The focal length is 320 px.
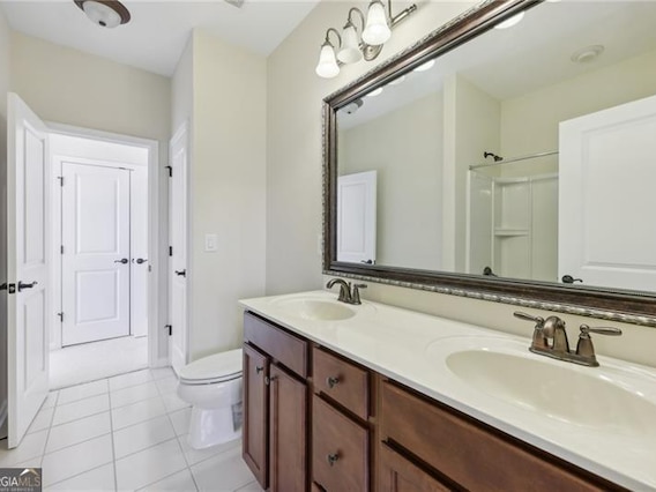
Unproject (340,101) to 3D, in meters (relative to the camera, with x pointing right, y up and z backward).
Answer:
(0.07, 0.82, -1.79)

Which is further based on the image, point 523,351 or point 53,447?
point 53,447

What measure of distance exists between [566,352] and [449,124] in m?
0.95

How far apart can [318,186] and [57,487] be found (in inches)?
78.0

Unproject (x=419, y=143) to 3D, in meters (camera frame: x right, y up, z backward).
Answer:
(0.42, 0.47, -1.42)

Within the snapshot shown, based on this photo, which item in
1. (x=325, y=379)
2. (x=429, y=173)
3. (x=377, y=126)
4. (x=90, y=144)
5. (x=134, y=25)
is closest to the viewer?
(x=325, y=379)

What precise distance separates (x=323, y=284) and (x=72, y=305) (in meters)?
3.20

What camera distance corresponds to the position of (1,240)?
2.15 metres

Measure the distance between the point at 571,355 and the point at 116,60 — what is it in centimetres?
355

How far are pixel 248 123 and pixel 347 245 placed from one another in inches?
53.3

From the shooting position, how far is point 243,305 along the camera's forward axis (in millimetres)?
1558

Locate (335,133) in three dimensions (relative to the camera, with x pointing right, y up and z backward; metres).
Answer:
(0.05, 0.66, -1.86)

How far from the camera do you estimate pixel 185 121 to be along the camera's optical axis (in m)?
2.40

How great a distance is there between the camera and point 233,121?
2.38 meters

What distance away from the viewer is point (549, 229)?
1001 mm

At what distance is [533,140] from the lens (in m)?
1.04

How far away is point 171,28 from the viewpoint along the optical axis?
2235 millimetres

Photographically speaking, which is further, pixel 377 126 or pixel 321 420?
pixel 377 126

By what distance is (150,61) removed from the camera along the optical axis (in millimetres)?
2692

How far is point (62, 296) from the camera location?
3.49 m

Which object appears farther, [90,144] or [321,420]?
[90,144]

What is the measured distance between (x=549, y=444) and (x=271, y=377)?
3.42 feet

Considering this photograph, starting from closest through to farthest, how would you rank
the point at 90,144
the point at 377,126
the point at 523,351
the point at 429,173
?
the point at 523,351 < the point at 429,173 < the point at 377,126 < the point at 90,144
